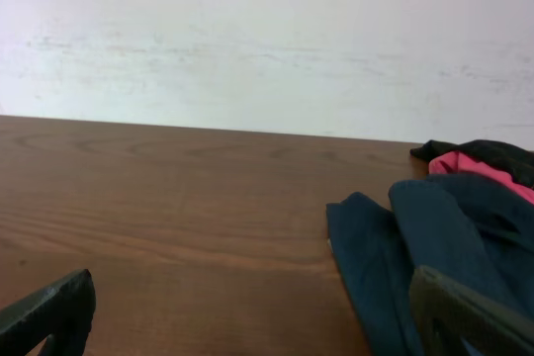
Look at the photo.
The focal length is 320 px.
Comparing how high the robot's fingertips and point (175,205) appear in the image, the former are lower.
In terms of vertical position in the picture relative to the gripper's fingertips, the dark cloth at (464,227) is further up.
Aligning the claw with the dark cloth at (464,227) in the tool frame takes 0.196 m right and 0.093 m down.
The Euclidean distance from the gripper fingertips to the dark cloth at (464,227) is 0.280 m.
